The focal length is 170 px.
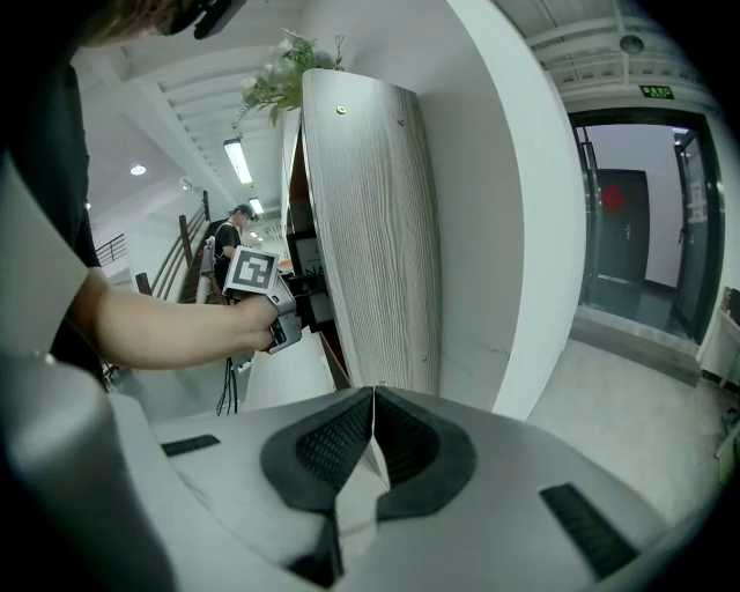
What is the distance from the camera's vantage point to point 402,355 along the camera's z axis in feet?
0.664

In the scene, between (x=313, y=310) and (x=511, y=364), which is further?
(x=313, y=310)

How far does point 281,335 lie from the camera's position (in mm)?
257

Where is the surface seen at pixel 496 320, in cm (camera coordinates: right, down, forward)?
(13.0, 2.3, 16.1)

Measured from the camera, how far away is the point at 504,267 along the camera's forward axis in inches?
5.53

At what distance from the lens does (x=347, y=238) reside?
0.142m

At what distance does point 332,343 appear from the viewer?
11.28 inches

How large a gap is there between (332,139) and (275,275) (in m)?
0.194

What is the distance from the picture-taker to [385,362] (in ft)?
0.629

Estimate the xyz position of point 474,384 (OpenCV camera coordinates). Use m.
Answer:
(0.138, 0.116, 0.204)

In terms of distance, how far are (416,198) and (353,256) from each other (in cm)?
9.4

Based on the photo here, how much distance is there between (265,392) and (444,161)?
80.3 centimetres

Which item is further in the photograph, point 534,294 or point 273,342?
point 273,342

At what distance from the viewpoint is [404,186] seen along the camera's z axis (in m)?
0.155

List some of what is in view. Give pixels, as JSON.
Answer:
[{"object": "person", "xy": [237, 226]}]

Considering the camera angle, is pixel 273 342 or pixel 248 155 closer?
pixel 273 342

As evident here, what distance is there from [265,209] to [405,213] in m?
3.947

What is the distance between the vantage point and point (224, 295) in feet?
0.684
